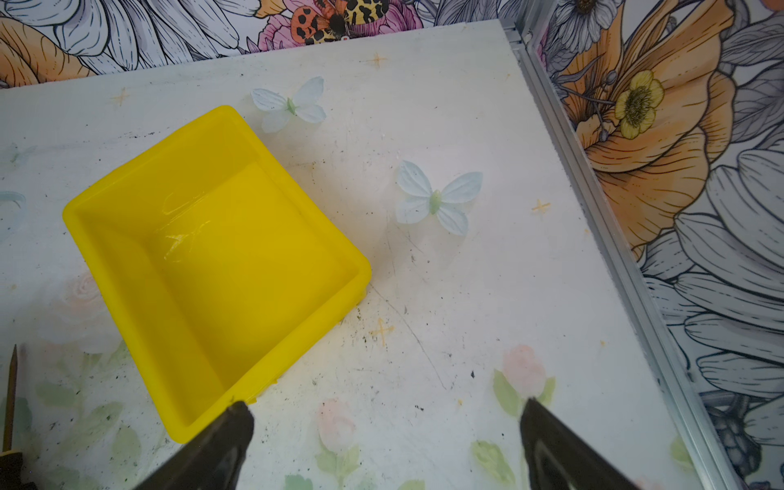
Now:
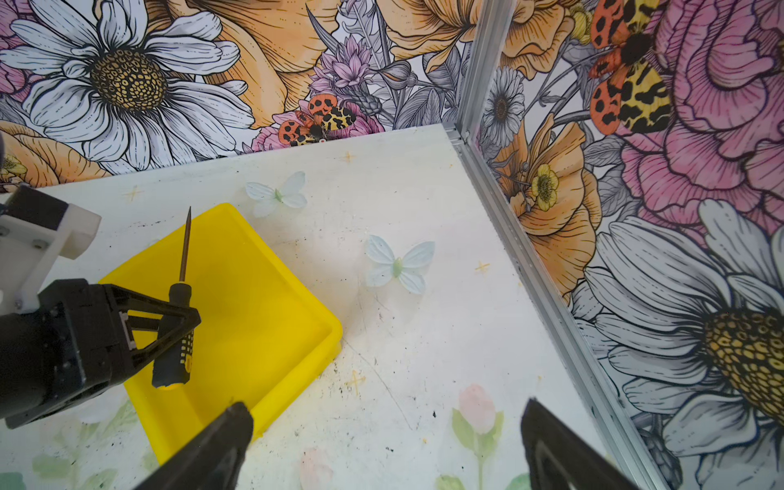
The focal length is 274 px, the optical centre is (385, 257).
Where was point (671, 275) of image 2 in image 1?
out of view
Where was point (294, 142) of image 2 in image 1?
[310, 40]
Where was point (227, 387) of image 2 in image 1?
[238, 327]
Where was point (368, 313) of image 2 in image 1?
[398, 254]
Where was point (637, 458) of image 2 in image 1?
[700, 436]
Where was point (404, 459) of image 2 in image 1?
[435, 420]
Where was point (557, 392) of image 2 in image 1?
[623, 360]
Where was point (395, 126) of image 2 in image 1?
[437, 22]
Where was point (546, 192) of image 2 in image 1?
[638, 112]
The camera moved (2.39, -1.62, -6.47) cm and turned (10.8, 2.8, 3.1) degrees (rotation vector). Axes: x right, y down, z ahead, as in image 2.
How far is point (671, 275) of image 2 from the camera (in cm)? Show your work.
Match in image 1: out of view, so can't triangulate
Estimated depth ≈ 27.9 cm
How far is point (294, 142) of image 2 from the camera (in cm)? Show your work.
Match in image 1: (310, 40)
Lens distortion: small, but non-square pixels can throw off triangulation
Estimated depth ≈ 56.1 cm
